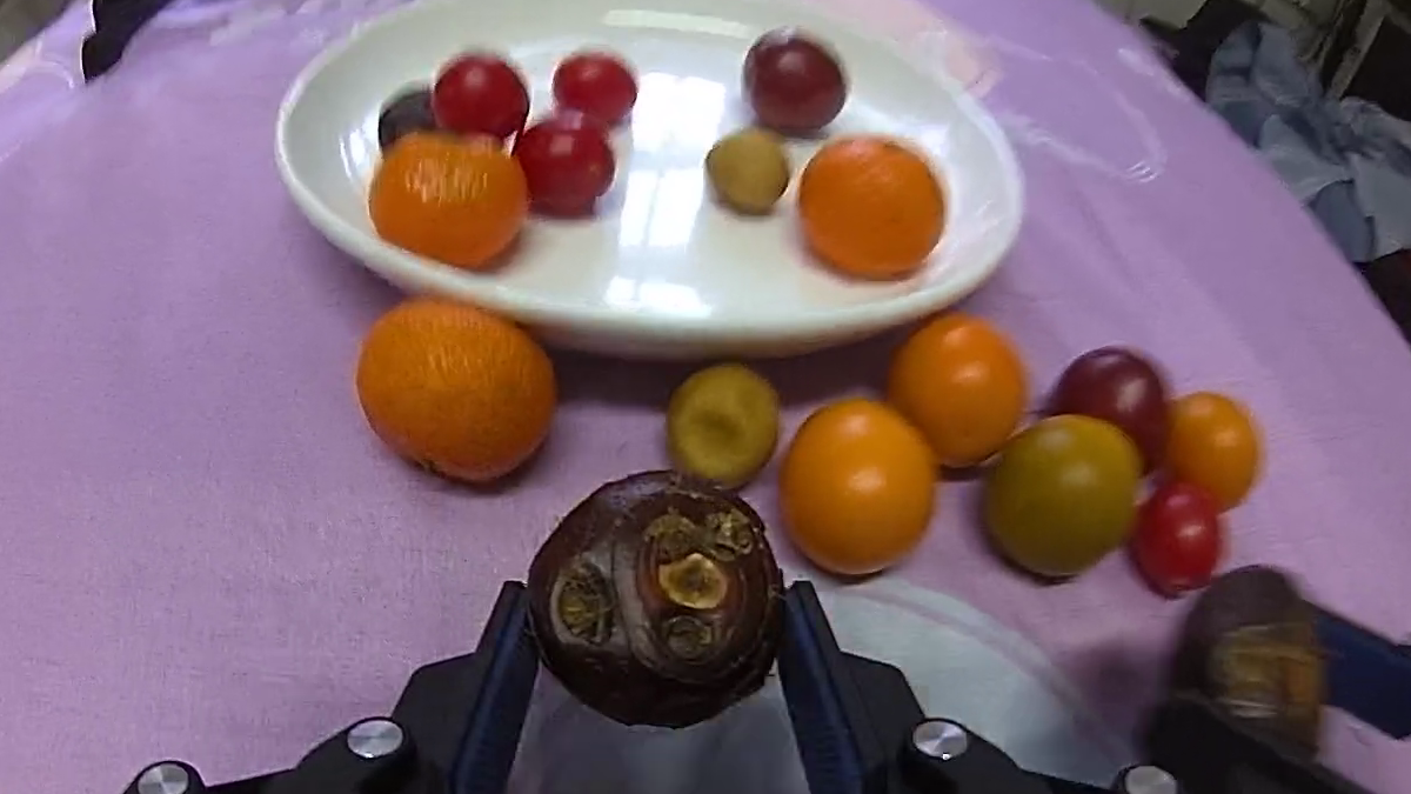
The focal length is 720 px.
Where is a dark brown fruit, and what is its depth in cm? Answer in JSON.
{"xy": [655, 587], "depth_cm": 10.6}
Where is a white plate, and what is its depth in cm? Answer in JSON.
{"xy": [662, 274], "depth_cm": 20.2}
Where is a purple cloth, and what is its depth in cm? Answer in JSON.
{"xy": [67, 513], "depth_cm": 14.1}
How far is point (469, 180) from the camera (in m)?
0.17
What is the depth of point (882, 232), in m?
0.19
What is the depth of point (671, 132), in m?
0.25
